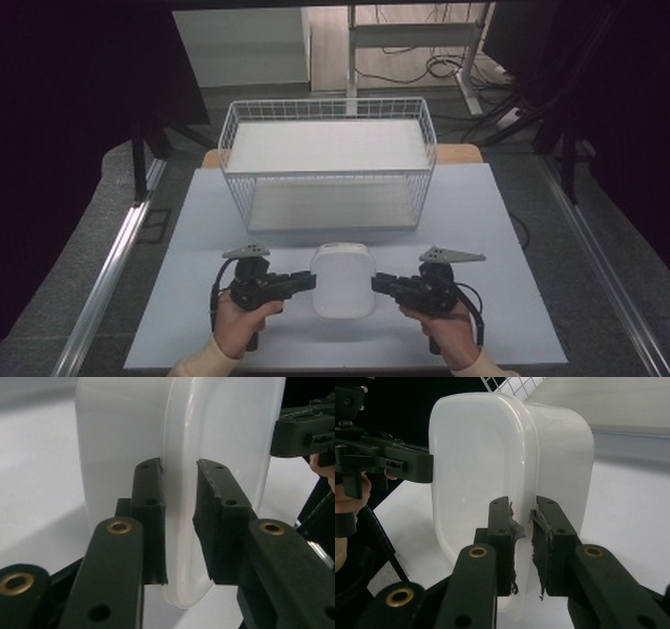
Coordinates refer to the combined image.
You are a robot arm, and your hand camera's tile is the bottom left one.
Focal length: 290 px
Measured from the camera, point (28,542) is 186 millimeters away.
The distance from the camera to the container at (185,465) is 123 millimeters.
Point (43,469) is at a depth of 217 millimeters.
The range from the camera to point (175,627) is 218 millimeters.
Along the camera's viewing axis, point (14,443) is 213 millimeters out.
